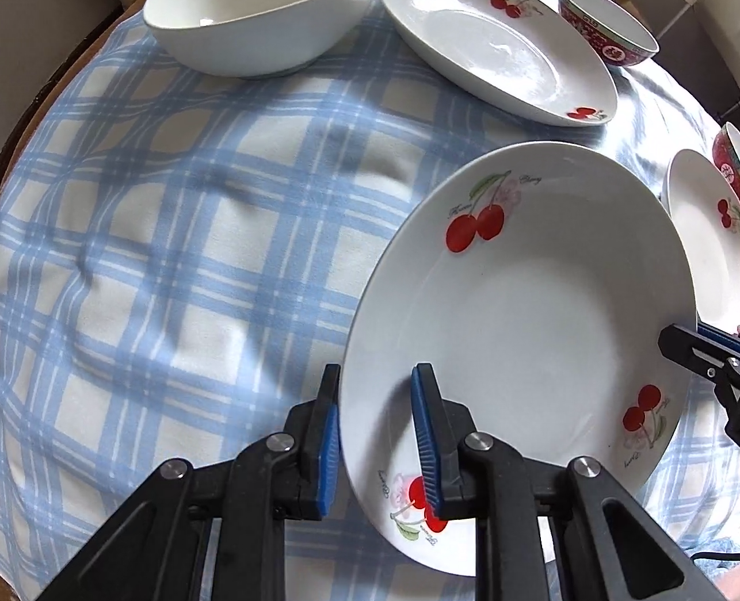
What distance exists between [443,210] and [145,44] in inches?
10.38

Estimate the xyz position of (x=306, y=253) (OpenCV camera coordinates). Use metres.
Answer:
(-0.028, -0.020, 0.153)

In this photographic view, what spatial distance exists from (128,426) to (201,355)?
4.9 centimetres

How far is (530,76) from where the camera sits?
0.656 ft

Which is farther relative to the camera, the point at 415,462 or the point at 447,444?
the point at 415,462

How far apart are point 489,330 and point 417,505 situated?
0.229ft

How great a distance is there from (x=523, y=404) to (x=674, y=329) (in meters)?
0.084

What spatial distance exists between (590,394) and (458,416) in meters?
0.090

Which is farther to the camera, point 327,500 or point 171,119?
point 171,119

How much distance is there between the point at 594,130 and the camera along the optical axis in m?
0.187

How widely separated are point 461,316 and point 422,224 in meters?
0.040

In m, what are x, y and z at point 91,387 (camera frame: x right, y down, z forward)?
(-0.127, 0.041, 0.121)

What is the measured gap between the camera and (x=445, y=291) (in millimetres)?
120

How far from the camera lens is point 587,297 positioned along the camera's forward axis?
136mm

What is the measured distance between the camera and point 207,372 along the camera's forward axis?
0.136m

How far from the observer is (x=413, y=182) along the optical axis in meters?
0.164

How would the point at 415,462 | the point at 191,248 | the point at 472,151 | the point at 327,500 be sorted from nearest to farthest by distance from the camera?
the point at 327,500 → the point at 415,462 → the point at 191,248 → the point at 472,151

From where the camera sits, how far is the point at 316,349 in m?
0.147

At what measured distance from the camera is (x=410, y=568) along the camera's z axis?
13.2 centimetres

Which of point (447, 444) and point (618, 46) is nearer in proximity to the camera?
point (447, 444)

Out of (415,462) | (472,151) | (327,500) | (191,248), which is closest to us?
(327,500)

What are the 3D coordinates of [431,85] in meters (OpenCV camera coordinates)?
(0.035, -0.123, 0.175)

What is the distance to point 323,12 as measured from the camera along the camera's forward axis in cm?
12.2
